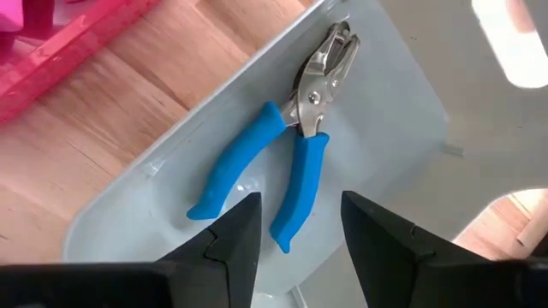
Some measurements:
If you traced a finger across the picture starting from its right side, would it hit the pink eraser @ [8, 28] after the handle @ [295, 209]?
=> yes
To tap the pink eraser on the edge nearest to the gripper, which edge should the gripper aim for, left or right as seen by the camera?
=> right
After mirroring the image left-to-right, which would appear higher, the pink eraser or the handle?
=> the pink eraser
